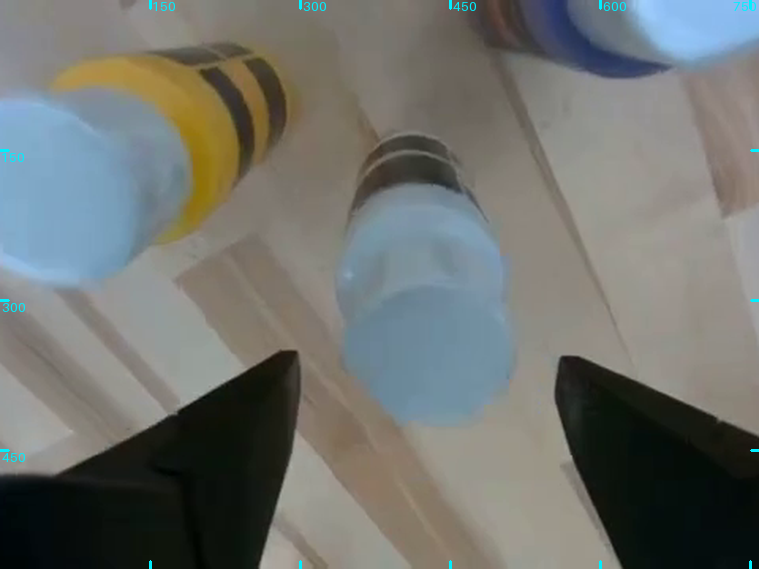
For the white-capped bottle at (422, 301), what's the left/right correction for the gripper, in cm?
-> 0.5cm to the left
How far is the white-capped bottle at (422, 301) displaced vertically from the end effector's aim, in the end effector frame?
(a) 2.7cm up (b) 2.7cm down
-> (a)
